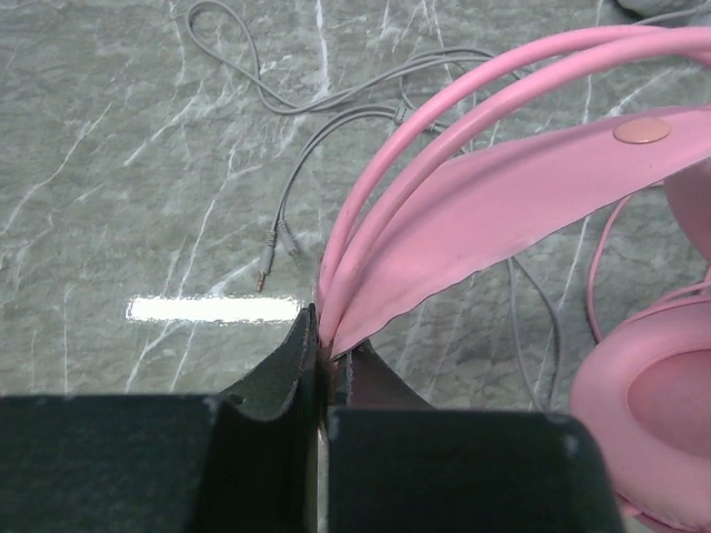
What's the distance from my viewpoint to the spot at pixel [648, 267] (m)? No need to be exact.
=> 0.36 meters.
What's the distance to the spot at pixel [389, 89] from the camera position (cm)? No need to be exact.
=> 38 centimeters.
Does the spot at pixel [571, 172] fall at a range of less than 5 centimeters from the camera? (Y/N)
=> N.
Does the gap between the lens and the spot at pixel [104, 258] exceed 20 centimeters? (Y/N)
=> Y.
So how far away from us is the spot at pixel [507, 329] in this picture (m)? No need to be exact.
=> 0.34 meters.
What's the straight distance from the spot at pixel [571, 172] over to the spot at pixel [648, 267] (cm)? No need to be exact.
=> 33 centimeters.
